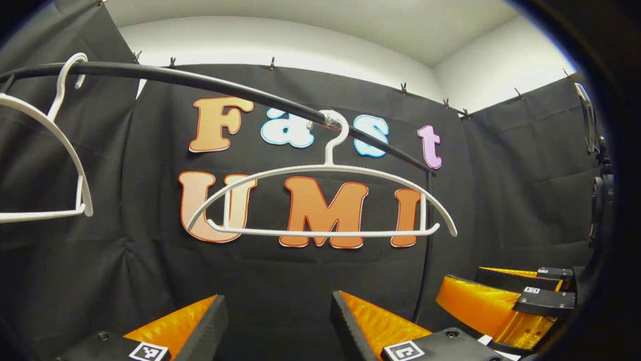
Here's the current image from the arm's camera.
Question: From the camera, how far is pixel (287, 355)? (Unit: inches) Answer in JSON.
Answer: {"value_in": 26.2}

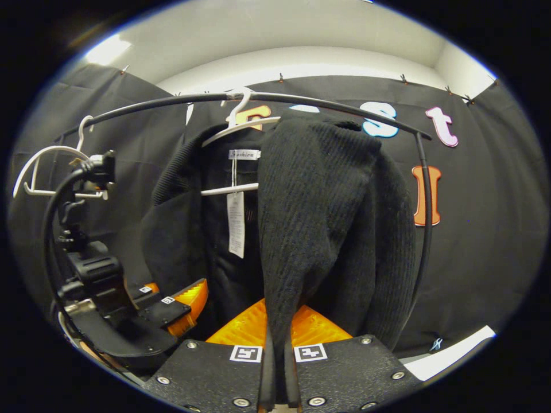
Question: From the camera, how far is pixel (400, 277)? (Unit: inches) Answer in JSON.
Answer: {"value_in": 4.7}

